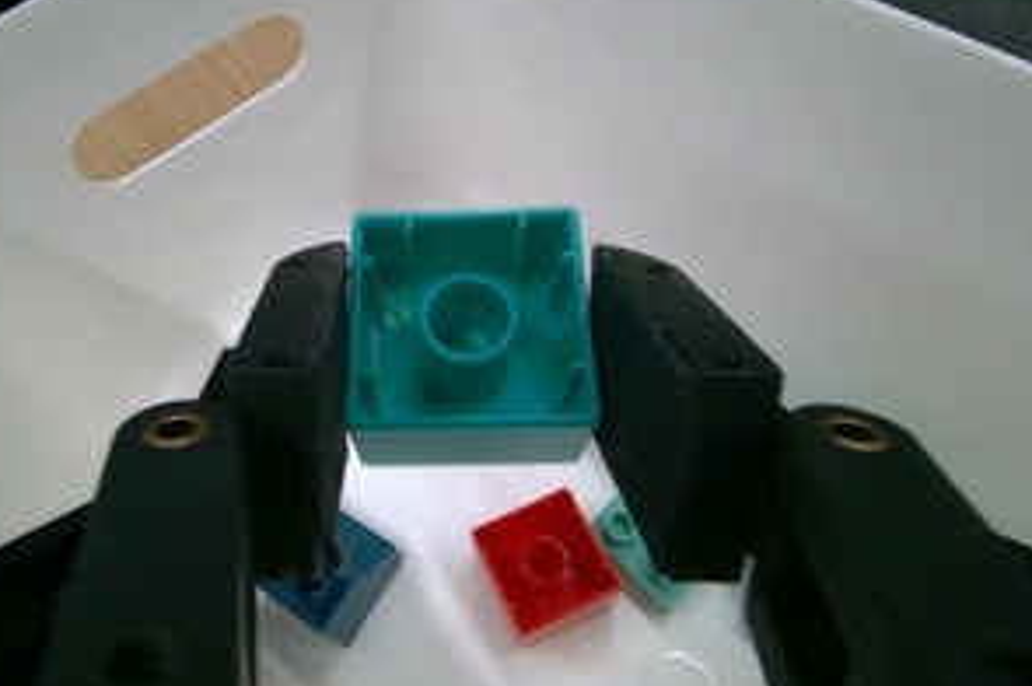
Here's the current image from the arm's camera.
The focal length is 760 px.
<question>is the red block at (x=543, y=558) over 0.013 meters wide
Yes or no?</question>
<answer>Yes</answer>
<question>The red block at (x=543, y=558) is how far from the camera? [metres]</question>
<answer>0.216</answer>
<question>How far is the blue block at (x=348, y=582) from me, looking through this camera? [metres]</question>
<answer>0.216</answer>
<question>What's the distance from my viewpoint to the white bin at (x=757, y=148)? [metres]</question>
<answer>0.190</answer>
